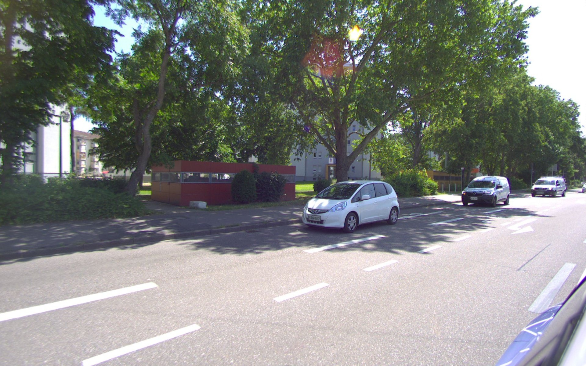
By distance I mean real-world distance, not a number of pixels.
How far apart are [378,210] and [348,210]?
1.53 m

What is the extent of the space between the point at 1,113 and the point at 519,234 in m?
14.8

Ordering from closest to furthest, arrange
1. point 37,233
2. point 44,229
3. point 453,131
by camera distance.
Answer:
1. point 37,233
2. point 44,229
3. point 453,131

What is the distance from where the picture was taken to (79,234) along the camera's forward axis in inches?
291

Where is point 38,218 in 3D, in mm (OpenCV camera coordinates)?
(-7274, 1082, 8791)

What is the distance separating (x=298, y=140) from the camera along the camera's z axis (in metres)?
25.0

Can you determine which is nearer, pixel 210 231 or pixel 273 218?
pixel 210 231

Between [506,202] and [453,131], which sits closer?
[506,202]

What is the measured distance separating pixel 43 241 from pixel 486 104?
40.9 m

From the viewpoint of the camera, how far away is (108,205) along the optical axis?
995 centimetres

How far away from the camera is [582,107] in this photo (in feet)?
148

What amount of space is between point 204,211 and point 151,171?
862 cm

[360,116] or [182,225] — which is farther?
[360,116]

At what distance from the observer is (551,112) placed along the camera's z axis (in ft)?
164

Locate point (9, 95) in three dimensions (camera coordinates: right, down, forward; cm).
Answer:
(-779, -224, 843)

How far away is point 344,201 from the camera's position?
29.4 feet

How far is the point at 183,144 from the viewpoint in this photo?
22.2m

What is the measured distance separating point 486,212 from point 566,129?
54127 millimetres

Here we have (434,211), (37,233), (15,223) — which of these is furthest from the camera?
(434,211)

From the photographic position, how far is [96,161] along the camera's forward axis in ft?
72.6

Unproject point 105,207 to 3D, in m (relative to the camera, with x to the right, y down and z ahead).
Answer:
(-6.02, 0.89, 9.93)

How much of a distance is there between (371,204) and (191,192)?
9749 millimetres

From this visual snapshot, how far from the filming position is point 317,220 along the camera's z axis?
922 cm
